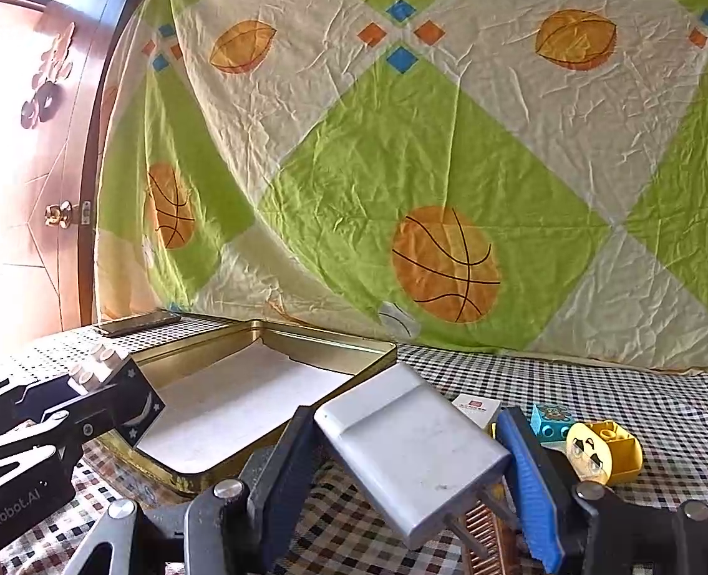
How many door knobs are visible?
There is one door knob visible.
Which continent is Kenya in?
Kenya is in Africa.
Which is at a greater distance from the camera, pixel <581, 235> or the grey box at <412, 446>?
Pixel <581, 235>.
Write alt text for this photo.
A robot gripper holds a white plug adapter above a checkered cloth, with a shallow gold tray and a sports-print sheet behind it.
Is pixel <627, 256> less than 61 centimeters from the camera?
Yes.
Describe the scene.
A robot gripper with dark jaws holds a white power adapter over a checkered cloth. A shallow gold tray, a comb and some colorful toy blocks lie around it. Behind them hangs a green and white sheet printed with balls, and a wooden door stands at the left.
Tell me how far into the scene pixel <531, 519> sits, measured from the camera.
Around 7.1 centimeters.
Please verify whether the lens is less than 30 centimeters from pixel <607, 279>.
No.
